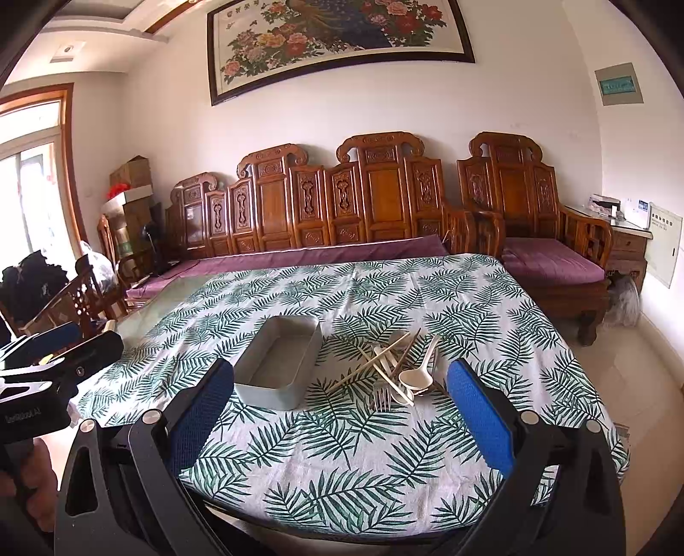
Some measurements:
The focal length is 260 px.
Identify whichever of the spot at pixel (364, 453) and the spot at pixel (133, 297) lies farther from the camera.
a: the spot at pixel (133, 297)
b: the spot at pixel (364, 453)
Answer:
a
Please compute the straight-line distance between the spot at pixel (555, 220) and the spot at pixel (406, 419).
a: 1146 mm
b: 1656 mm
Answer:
b
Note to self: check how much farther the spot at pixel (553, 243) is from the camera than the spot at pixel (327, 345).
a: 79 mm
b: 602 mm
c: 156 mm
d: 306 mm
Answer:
b
